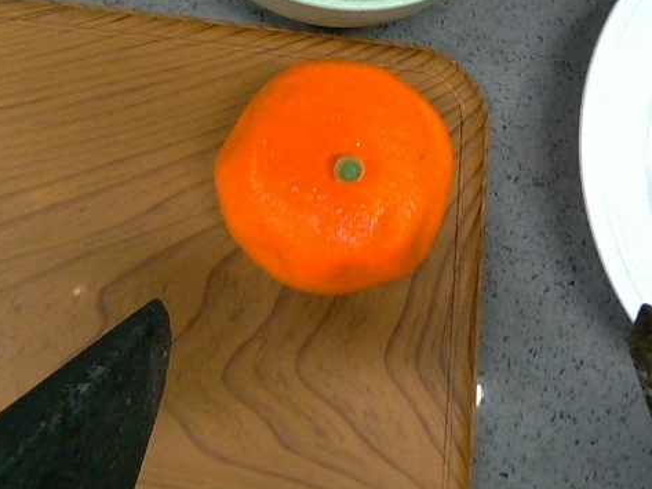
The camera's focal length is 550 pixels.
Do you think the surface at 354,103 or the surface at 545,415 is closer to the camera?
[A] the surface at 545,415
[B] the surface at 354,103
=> [B] the surface at 354,103
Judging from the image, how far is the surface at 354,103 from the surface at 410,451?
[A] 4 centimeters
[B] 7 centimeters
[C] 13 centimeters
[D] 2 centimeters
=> [C] 13 centimeters
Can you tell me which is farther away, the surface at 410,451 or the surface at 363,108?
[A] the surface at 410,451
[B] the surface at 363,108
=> [A] the surface at 410,451
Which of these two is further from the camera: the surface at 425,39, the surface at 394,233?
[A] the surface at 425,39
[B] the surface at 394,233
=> [A] the surface at 425,39
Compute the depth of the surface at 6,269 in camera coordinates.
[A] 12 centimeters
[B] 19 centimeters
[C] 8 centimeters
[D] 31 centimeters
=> [B] 19 centimeters
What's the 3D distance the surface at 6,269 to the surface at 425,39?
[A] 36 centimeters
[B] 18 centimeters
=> [B] 18 centimeters
